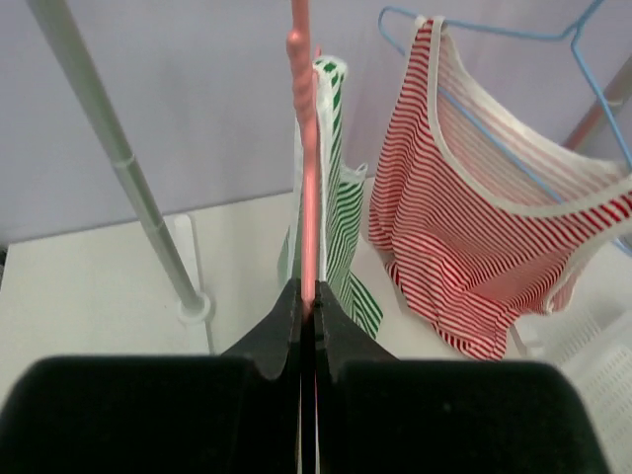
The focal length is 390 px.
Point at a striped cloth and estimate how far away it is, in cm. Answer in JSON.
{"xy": [484, 249], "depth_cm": 51.7}
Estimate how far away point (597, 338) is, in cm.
51.6
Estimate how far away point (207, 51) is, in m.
0.483
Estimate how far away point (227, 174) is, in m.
0.676
